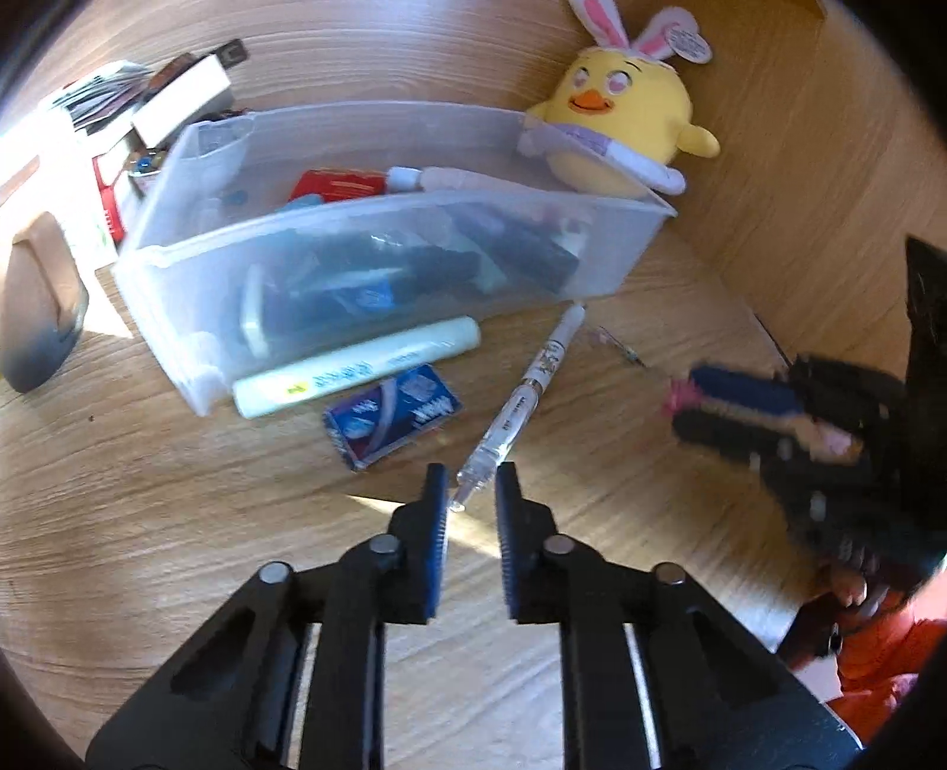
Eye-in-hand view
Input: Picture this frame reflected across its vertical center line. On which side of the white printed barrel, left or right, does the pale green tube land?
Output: Right.
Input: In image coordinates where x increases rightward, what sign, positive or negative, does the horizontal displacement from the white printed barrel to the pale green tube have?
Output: Negative.
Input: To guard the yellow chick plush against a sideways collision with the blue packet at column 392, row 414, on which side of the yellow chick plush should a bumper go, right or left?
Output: Left.
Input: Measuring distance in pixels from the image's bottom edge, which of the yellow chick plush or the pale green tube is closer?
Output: The pale green tube.
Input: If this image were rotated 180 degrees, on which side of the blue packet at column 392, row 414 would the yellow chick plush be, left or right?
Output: Left.
